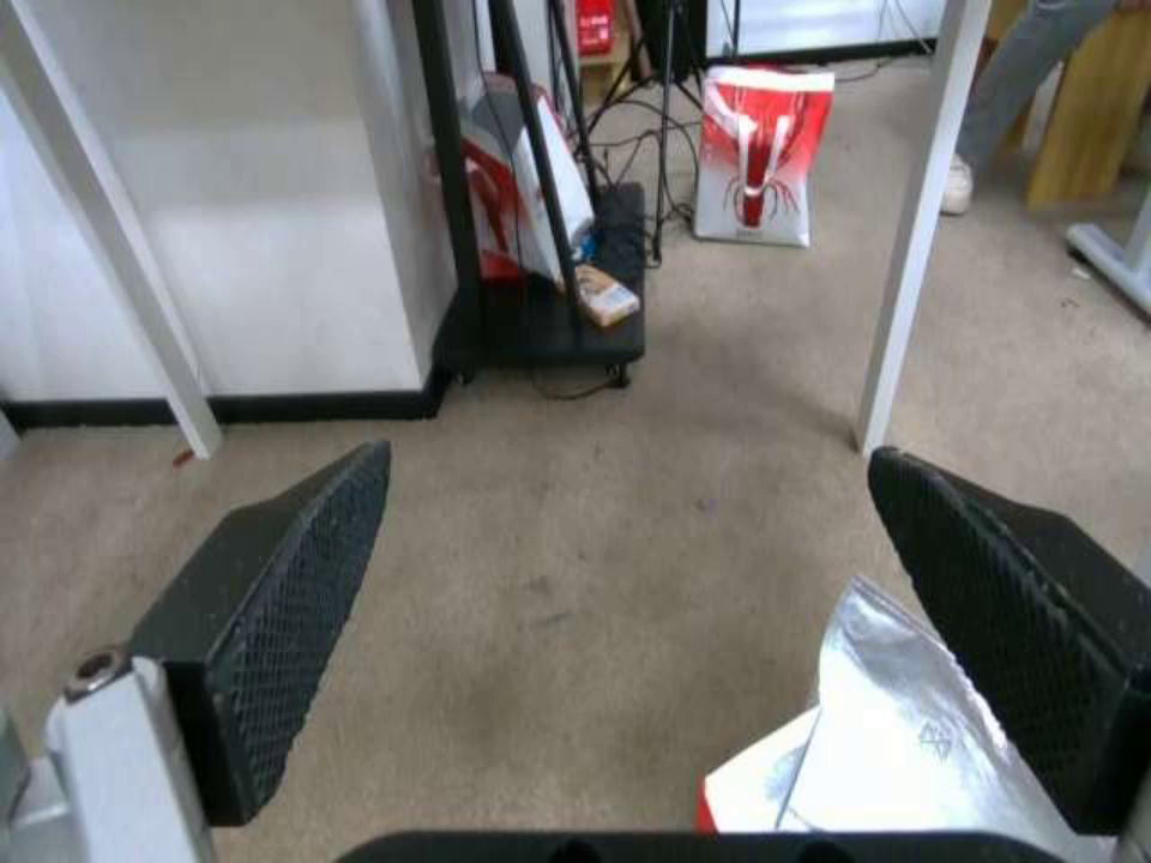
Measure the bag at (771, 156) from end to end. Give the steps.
Real size ~ 25.7 cm
Opposite edges: (702, 151), (813, 159)
Size in the image = sqrt((813 - 702)**2 + (159 - 151)**2) = 111 px
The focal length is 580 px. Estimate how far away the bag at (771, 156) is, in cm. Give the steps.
Distance from the camera = focal length * real size / size in the image = 580 * 25.7 / 111 = 134.3 cm
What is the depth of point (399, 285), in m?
1.00
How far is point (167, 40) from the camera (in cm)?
83.6
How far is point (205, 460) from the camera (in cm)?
109.6
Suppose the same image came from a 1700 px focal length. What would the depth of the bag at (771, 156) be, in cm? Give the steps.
Distance from the camera = focal length * real size / size in the image = 1700 * 25.7 / 111 = 393.6 cm
